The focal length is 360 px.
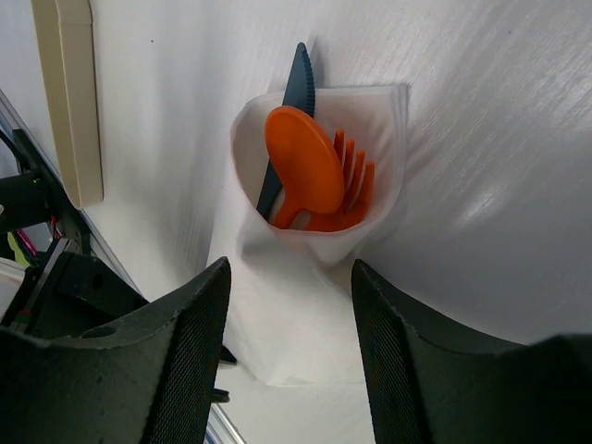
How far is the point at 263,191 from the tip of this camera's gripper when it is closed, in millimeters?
35

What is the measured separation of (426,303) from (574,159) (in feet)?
0.218

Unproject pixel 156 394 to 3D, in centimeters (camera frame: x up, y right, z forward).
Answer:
(-3.5, -2.8, 7.2)

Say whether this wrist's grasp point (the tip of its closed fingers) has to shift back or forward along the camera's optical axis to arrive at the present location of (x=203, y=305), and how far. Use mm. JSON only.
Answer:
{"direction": "back", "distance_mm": 45}

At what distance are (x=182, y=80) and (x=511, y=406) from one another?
0.197 meters

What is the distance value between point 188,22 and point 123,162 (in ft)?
0.474

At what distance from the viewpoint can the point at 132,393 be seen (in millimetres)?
62

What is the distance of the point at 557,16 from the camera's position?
0.273 feet

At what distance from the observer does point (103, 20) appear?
9.02 inches

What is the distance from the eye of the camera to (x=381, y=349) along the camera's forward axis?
0.100m

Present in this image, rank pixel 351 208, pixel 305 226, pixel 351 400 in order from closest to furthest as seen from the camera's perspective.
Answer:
pixel 351 208 → pixel 305 226 → pixel 351 400

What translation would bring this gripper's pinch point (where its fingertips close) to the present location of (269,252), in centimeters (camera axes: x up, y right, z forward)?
(0.4, -0.9, 0.8)

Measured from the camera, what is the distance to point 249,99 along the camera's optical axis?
16.1 centimetres

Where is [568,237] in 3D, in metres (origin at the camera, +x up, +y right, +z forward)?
(-0.004, 0.072, 0.096)

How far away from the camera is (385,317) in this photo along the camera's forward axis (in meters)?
0.095

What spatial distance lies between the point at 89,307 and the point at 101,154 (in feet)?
0.576

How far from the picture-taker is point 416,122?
11.4 centimetres

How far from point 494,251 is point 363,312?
0.150 feet

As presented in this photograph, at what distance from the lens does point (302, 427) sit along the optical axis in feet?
0.733

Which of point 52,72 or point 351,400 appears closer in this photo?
point 351,400

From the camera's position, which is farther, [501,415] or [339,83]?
[339,83]

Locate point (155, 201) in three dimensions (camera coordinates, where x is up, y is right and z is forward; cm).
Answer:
(1.5, -10.3, 26.2)

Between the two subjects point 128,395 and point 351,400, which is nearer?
point 128,395

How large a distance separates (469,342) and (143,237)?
28.4 centimetres

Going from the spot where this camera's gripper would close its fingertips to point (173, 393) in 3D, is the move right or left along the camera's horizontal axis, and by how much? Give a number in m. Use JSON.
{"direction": "left", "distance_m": 0.025}

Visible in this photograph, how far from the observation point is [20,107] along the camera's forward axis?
0.439 m

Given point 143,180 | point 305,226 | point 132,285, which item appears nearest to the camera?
point 305,226
